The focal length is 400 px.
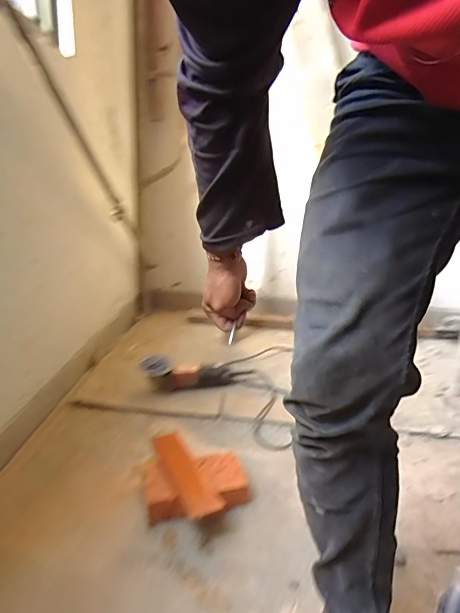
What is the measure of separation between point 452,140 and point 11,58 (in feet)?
2.43

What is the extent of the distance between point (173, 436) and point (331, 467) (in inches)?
20.44

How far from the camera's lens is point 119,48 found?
1.34m

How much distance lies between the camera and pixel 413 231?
36.4cm

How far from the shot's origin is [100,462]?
868 millimetres

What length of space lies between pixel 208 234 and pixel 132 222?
113.5cm

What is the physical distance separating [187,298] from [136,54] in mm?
999

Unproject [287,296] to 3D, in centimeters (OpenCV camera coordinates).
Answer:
(25.7, -4.3, 176.6)

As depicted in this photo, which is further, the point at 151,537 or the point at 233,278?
the point at 151,537

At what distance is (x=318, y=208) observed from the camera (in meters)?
0.39

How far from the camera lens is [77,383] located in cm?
112.4

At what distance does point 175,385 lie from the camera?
114.4cm

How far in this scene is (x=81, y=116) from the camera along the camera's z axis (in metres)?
1.07

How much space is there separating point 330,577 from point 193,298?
152.0cm

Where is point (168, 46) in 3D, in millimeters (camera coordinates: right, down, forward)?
(-226, -951, 1454)

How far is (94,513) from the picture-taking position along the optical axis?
2.383 feet

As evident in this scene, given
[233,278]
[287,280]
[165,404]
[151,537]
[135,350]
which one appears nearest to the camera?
[233,278]

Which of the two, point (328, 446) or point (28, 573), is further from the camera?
point (28, 573)

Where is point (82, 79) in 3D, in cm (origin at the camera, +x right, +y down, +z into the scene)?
(-40.5, -62.5, 109.3)

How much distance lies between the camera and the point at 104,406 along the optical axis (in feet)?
3.47

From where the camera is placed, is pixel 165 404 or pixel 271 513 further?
pixel 165 404

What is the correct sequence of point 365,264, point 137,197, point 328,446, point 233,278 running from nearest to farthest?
point 365,264, point 328,446, point 233,278, point 137,197

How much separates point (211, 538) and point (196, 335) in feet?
2.91
